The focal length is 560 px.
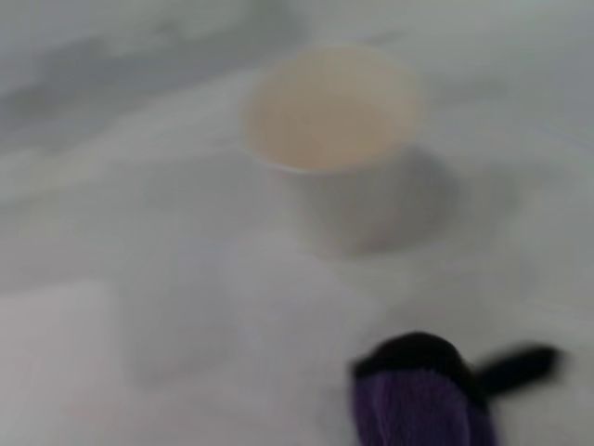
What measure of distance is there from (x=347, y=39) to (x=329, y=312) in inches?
7.78

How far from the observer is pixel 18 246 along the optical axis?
31.7 cm

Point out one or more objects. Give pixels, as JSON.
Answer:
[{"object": "rag", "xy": [422, 395]}]

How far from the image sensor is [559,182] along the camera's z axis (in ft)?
0.965

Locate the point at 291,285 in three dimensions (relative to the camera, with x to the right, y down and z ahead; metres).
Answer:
(-0.006, 0.031, 0.281)

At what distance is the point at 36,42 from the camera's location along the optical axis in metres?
0.419

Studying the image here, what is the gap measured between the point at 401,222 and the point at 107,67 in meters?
0.237

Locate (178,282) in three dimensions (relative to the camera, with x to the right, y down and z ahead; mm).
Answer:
(-64, 30, 291)

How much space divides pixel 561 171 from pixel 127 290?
0.235 metres

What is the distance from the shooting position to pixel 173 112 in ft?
1.178

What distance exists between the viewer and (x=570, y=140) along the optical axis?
30.8cm

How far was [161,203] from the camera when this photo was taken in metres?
0.320

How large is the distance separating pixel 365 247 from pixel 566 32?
19.8cm

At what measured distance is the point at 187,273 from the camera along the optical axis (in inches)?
11.52

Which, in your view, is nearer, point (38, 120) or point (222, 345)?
point (222, 345)

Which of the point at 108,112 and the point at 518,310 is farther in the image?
the point at 108,112

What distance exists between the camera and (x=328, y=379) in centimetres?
25.3
